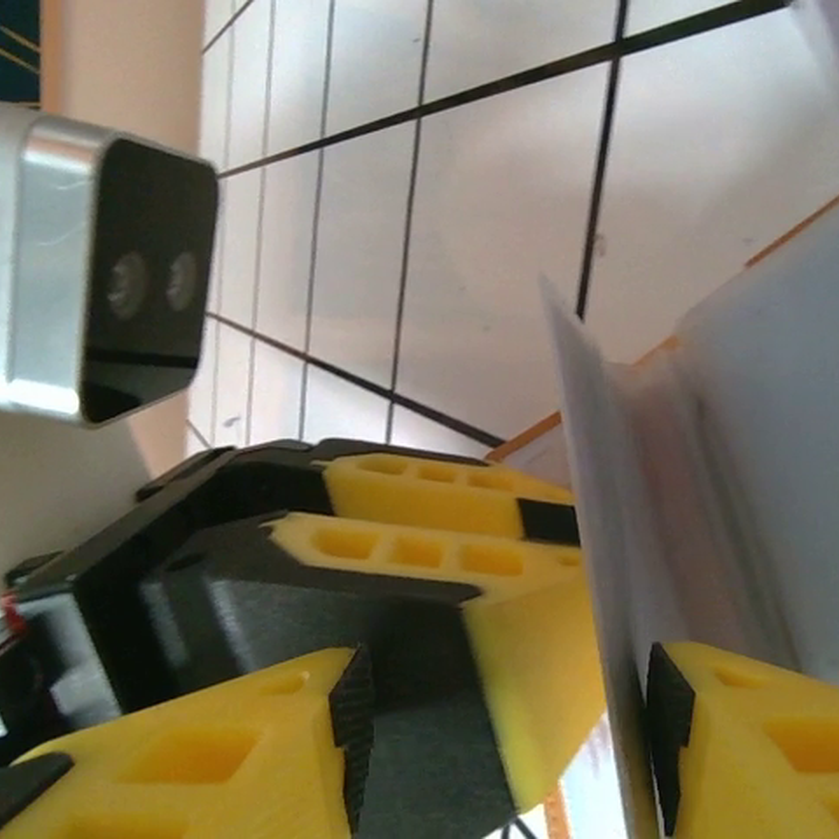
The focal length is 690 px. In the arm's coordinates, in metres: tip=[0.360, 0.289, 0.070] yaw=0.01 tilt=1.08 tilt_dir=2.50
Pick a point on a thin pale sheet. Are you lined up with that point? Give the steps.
Thin pale sheet: at (600, 595)
Where the gripper would land, going straight down: (515, 680)
Gap right in the image: about 0.008 m
Gap up in the image: about 0.012 m
Image right, in the arm's axes = (cos(yaw), sin(yaw)) = (cos(0.01), sin(0.01)) = (1.000, 0.010)
Image up, in the arm's axes = (-sin(yaw), cos(yaw)) = (-0.010, 1.000)
Move = gap right * image right + gap up * image up = 0.008 * (1.000, 0.010) + 0.012 * (-0.010, 1.000) = (0.008, 0.012) m
Target = tip + move = (0.360, 0.289) + (0.008, 0.012) = (0.368, 0.301) m
Distance to move = sqrt(0.008^2 + 0.012^2) = 0.014 m
Lined up (within 0.02 m)? 0.014 < 0.02, so yes
